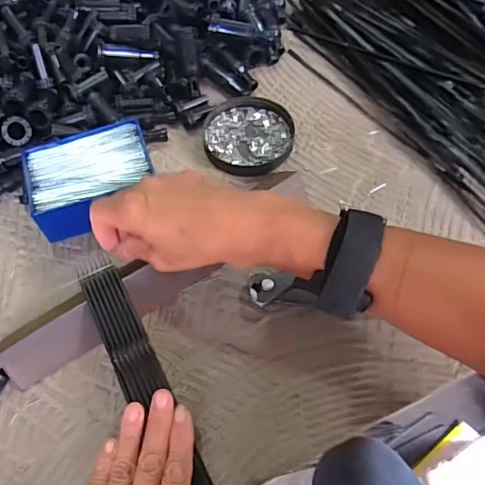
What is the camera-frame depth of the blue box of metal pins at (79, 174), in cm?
43.4
